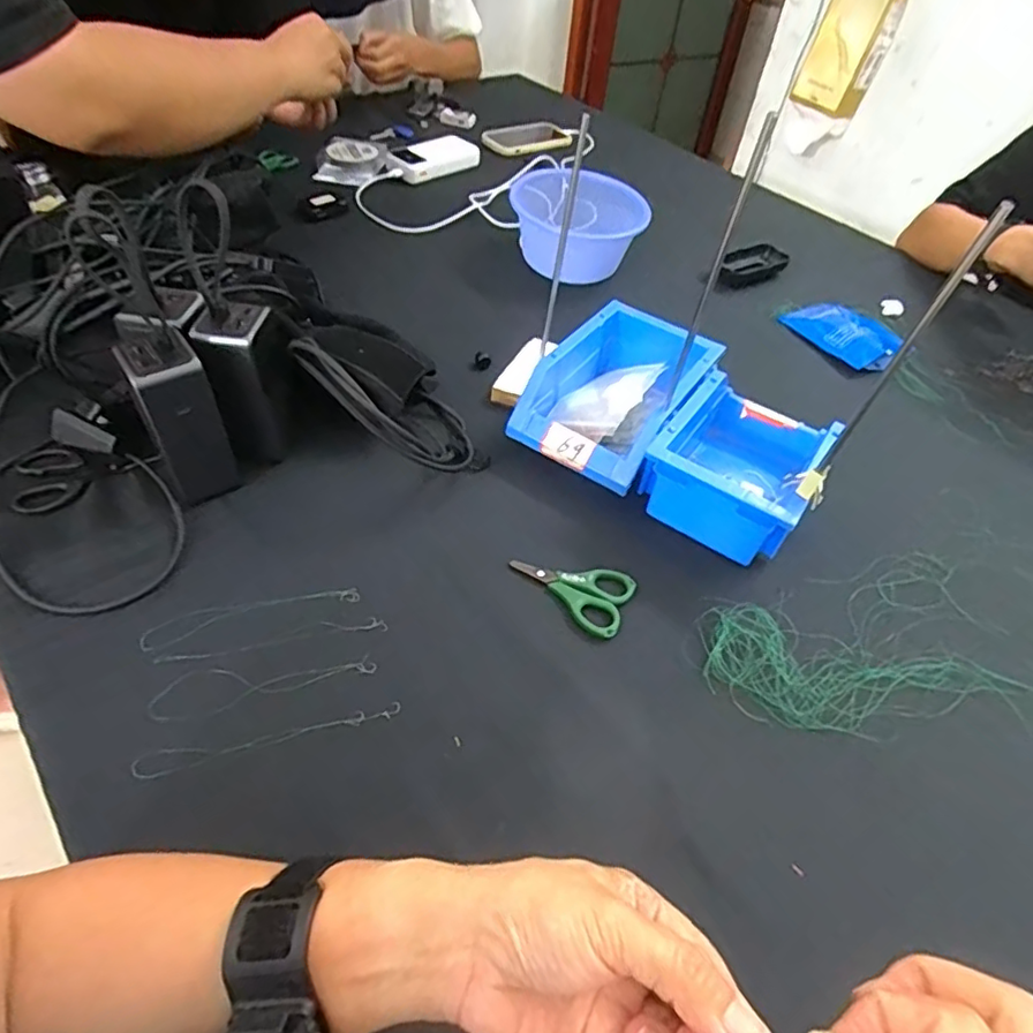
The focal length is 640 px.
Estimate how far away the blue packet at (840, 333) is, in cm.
76.9
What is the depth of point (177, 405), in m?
0.475
